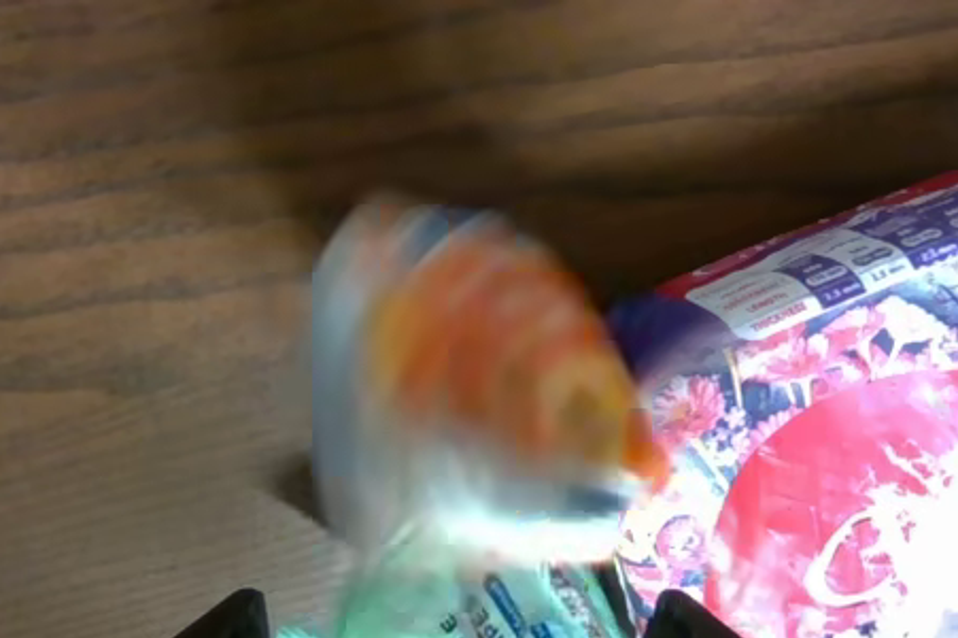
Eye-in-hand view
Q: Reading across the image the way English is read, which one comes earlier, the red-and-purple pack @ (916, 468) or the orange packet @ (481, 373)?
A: the orange packet
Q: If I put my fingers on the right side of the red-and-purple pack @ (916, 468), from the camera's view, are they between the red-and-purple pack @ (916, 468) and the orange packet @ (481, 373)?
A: no
